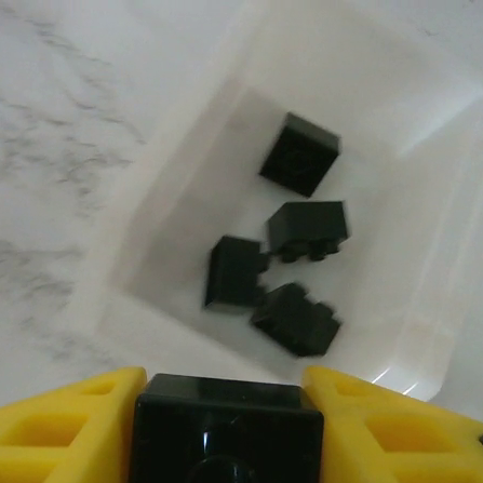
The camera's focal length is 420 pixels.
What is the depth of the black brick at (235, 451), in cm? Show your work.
True span: about 3.1 cm
Edges: (132, 445), (321, 457)
Span in the image = sqrt((321 - 132)^2 + (457 - 445)^2) = 189 px
Depth = focal length * true span / span in the image = 420 * 3.1 / 189 = 6.9 cm
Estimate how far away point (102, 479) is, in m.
0.064
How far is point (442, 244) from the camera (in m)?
0.161
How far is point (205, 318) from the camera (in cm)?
21.2
